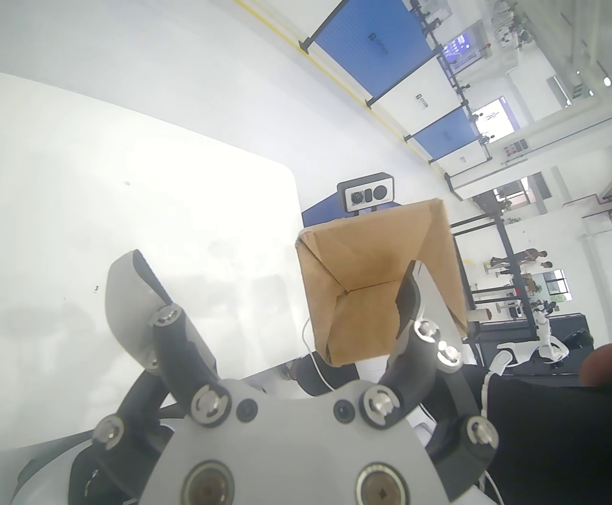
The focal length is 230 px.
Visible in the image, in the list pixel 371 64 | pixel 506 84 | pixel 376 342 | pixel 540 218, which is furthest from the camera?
pixel 540 218

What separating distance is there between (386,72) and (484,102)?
10.288ft

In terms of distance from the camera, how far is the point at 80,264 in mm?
354

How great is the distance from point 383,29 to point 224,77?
2.274 m

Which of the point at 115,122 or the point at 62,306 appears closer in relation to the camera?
the point at 62,306

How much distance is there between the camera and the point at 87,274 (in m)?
0.358

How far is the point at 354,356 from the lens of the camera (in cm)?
13.5

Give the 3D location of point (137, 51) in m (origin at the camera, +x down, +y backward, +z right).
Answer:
(-1.224, -1.283, -0.970)

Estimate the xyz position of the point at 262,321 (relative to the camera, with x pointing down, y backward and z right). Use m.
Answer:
(0.166, -0.557, -0.083)

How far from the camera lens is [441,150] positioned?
196.86 inches

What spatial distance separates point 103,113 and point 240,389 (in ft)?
2.034

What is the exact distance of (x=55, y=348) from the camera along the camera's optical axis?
306 mm

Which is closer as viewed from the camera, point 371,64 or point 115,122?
point 115,122

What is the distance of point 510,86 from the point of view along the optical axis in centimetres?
438.6

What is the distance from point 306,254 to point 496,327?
282.9cm

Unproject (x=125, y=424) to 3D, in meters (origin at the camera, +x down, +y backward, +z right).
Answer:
(0.050, -0.062, -0.050)

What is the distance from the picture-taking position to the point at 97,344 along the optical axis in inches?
13.44

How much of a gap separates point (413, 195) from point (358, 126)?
5.271 feet

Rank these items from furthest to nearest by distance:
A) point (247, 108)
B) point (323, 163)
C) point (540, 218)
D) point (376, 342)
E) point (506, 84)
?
point (540, 218)
point (506, 84)
point (323, 163)
point (247, 108)
point (376, 342)

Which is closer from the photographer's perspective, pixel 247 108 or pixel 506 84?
pixel 247 108

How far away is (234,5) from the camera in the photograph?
2.068 meters

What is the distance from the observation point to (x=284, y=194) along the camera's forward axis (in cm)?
74.3

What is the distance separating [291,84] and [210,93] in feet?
3.723
